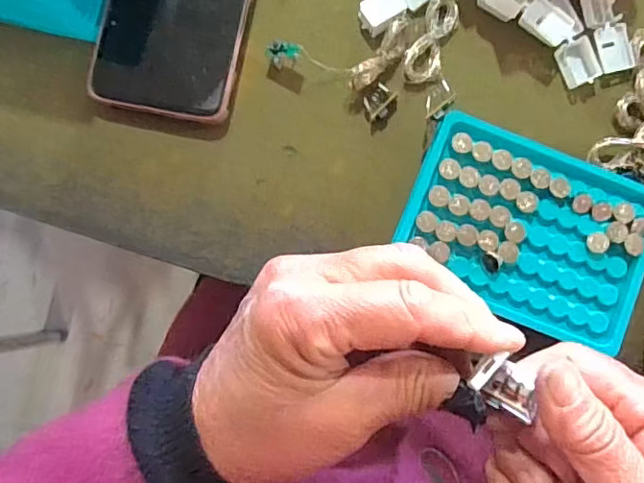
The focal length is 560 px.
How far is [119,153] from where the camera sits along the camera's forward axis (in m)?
0.332

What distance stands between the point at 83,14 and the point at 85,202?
101mm

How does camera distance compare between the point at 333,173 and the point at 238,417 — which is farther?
the point at 333,173

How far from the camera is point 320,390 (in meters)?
0.204

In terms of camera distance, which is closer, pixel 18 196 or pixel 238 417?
pixel 238 417

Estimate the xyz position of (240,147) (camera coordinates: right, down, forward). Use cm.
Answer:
(-4.6, -5.5, 32.7)

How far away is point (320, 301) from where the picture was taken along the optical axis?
194 millimetres

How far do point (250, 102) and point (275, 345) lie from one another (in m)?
0.179

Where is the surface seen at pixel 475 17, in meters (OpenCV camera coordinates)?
(0.093, -0.135, 0.322)

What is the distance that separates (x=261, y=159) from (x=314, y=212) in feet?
0.141

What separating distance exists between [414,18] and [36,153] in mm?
228

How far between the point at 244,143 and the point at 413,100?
102mm

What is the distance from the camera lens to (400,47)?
0.318 m

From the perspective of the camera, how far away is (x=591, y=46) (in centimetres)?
30.7

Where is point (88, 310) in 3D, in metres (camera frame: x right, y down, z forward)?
(-0.402, 0.119, 1.043)

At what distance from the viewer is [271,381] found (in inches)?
7.67

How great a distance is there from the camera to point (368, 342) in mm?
195

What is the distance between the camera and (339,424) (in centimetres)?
20.4

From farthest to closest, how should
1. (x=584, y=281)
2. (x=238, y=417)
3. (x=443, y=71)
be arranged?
(x=443, y=71) > (x=584, y=281) > (x=238, y=417)

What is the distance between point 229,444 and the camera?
8.00 inches

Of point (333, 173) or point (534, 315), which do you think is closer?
point (534, 315)

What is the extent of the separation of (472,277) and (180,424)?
0.160m

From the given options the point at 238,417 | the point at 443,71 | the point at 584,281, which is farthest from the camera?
the point at 443,71
